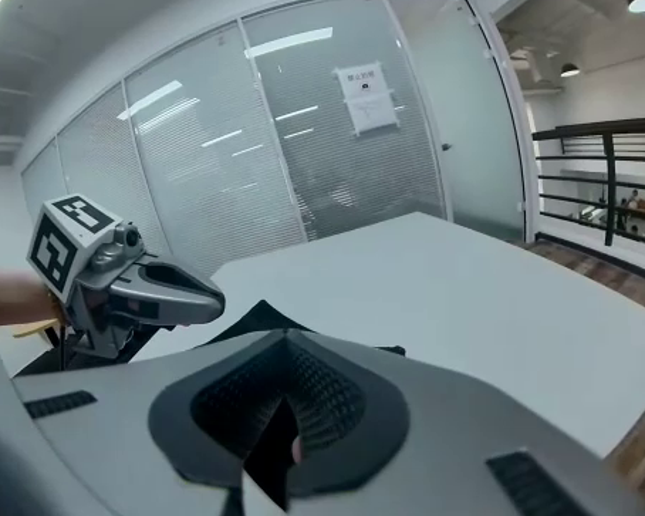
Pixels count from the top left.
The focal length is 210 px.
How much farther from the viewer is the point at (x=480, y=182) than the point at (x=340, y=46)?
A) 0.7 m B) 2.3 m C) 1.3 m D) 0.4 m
D
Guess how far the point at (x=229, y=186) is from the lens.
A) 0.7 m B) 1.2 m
B
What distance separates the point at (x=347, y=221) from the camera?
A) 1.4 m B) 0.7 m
A
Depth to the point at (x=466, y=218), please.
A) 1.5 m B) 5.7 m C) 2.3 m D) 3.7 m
A
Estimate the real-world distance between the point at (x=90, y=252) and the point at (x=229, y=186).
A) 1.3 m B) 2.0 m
A
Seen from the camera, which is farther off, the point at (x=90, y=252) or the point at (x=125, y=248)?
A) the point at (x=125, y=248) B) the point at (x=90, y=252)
A
